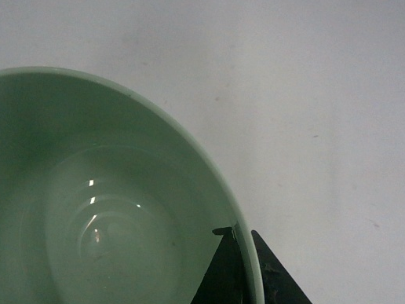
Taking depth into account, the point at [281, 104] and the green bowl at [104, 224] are 12.4 cm apart.
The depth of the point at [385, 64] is 21.2 cm.
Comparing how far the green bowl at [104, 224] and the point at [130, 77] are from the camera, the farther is the point at [130, 77].
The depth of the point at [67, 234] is 12.5 cm.
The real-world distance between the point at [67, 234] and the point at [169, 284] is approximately 4.5 cm.
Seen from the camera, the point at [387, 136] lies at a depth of 19.1 cm.
